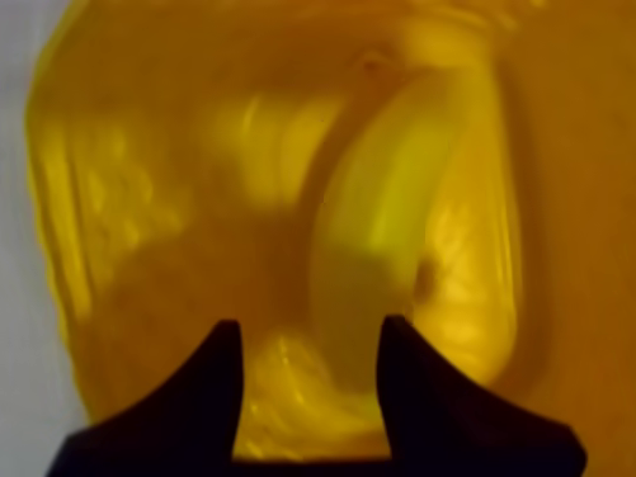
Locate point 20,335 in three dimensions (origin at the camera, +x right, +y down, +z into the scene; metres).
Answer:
(-0.194, 0.064, 0.275)

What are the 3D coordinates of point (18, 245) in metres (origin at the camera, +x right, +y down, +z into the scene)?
(-0.188, 0.004, 0.267)

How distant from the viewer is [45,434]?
0.922 ft

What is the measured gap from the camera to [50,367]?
273 mm

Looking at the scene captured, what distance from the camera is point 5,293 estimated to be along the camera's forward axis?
0.273m

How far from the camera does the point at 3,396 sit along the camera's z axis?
0.285 metres

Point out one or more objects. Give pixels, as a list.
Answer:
- banana (410, 241)
- yellow basket (588, 152)

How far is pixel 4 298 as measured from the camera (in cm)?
27.4

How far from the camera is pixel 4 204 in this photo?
266mm

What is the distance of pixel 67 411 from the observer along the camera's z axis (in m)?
0.274

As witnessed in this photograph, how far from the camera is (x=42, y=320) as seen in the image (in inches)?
10.61
